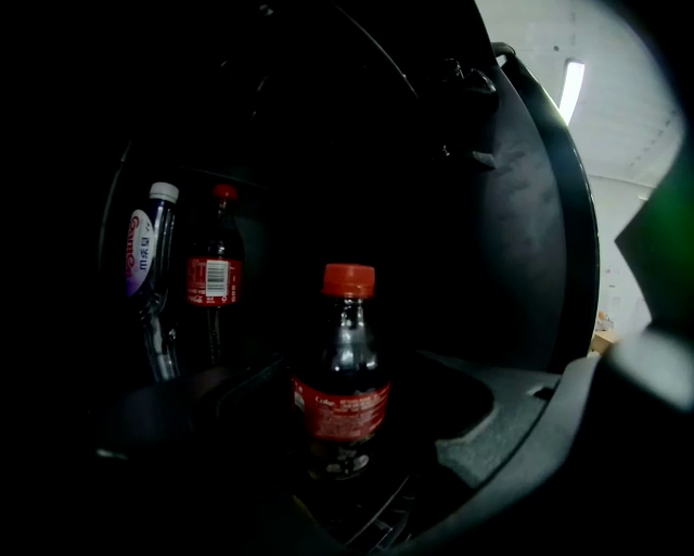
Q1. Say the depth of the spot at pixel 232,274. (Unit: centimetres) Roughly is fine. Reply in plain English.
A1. Seen from the camera, the spot at pixel 232,274 lies at a depth of 15cm.

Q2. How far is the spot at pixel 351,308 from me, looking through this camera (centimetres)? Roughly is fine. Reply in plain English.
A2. The spot at pixel 351,308 is at a depth of 8cm.

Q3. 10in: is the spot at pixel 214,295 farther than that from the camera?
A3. no

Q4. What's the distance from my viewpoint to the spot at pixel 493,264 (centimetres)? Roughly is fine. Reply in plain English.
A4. The z-distance from the camera to the spot at pixel 493,264 is 11cm.

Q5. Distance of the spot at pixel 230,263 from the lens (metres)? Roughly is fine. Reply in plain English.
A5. From where the picture was taken, the spot at pixel 230,263 is about 0.14m away.

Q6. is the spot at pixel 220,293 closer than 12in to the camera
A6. yes

